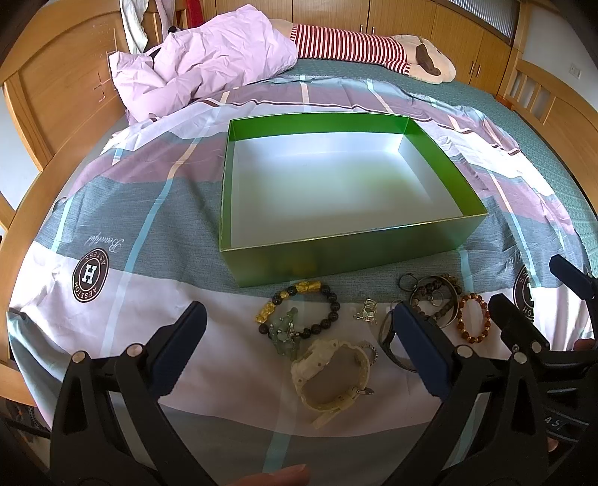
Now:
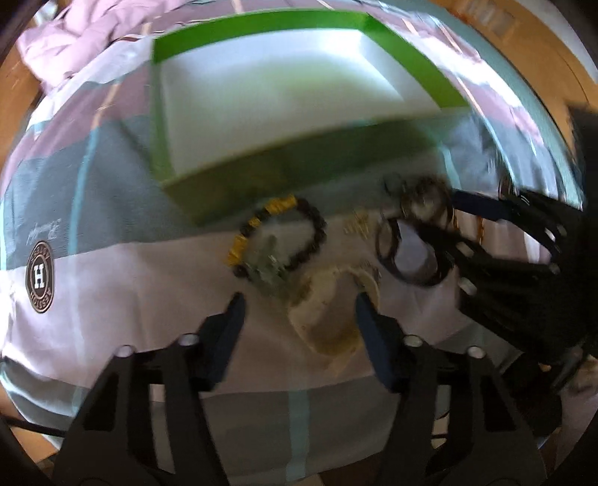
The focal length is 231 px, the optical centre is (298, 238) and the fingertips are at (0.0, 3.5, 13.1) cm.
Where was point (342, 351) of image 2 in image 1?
[327, 409]
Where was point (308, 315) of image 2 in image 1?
[305, 371]
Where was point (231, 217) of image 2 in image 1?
[267, 287]
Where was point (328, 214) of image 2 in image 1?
[345, 300]
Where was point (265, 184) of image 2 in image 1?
[300, 267]
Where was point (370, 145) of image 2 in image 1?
[393, 244]
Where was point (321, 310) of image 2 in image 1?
[316, 370]
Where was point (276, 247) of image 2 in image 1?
[296, 317]
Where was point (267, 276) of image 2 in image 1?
[283, 337]
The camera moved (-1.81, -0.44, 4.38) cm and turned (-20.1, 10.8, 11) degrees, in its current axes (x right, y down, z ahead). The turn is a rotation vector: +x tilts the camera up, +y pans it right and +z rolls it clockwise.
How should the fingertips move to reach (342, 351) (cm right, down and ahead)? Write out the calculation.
Match in image 1: (327, 409)
Lens distortion: too large to triangulate
Depth ≈ 14.4 cm
Right of the camera ≈ 3.0 cm
Down from the camera ≈ 7.8 cm
Offset = (right, down, depth) - fingertips = (3.0, 7.8, 14.4) - (0.0, 3.5, 13.1) = (3.0, 4.3, 1.3) cm
Between the fingers? no
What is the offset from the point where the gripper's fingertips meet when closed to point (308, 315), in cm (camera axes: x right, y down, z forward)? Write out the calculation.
Match in image 1: (305, 371)
Lens distortion: too large to triangulate
Depth ≈ 13.3 cm
Right of the camera ≈ 0.6 cm
Down from the camera ≈ 4.6 cm
Offset = (right, down, depth) - fingertips = (0.6, 4.6, 13.3) - (0.0, 3.5, 13.1) = (0.6, 1.1, 0.2) cm
Between the fingers? maybe
